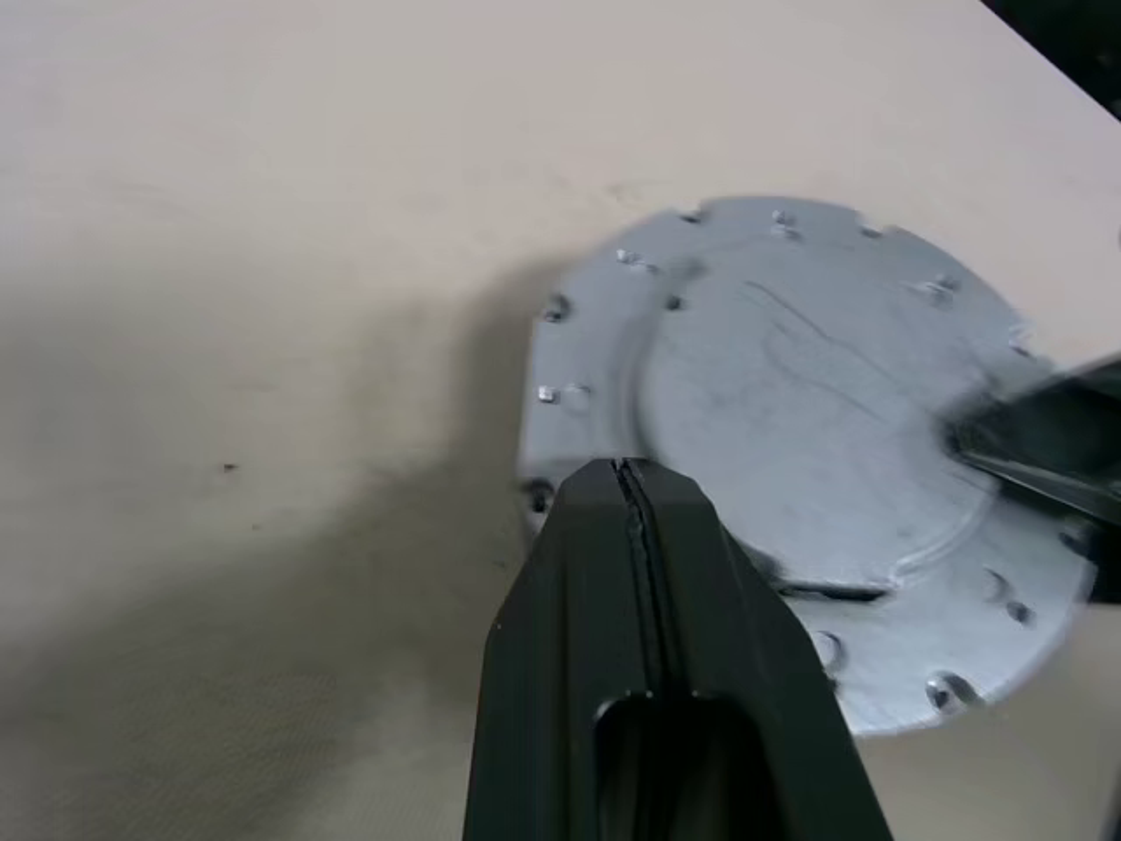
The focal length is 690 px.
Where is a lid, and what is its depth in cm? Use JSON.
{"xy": [825, 438], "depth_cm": 10.7}
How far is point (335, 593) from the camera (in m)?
0.110
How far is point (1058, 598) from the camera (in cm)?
10.6
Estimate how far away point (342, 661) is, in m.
0.106
